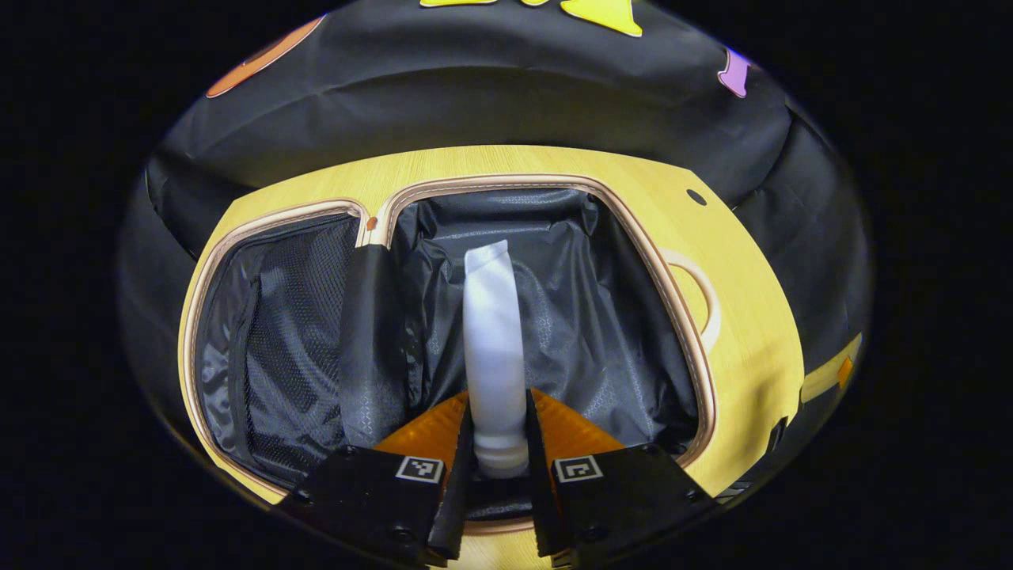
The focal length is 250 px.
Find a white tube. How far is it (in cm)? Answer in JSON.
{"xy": [494, 349], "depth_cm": 11.5}
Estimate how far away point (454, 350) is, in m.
0.197
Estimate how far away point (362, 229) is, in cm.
17.6
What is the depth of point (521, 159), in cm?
36.6
